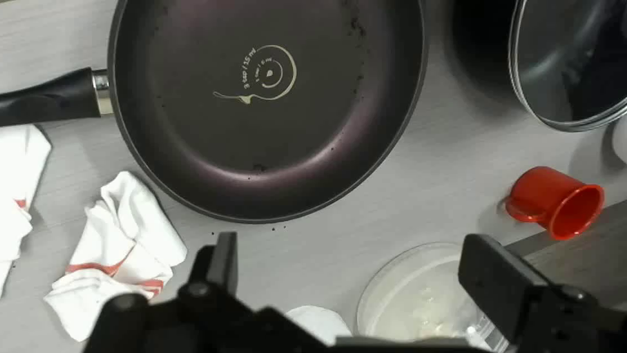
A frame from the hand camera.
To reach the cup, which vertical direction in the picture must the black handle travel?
down
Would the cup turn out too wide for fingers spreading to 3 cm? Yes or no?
yes
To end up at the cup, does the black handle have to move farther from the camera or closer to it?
farther
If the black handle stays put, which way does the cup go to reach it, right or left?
left
